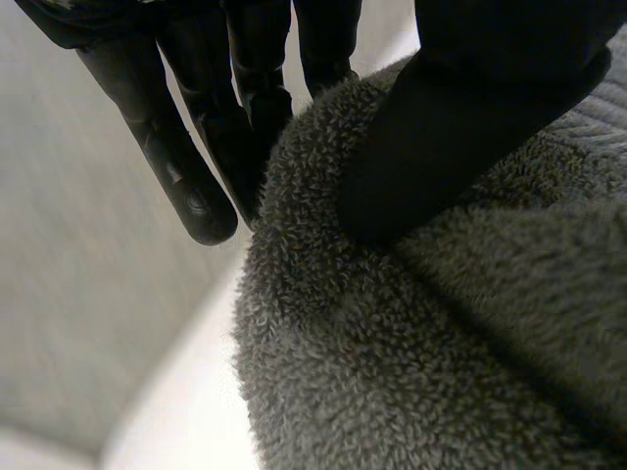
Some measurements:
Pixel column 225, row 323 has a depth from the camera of 0.60 m.
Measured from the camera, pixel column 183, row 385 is 0.58 m away.
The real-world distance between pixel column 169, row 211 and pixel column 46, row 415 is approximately 0.38 m.
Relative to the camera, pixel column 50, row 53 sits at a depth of 0.56 m.
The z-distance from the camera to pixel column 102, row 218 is 0.61 m.
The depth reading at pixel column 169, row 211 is 0.66 m.
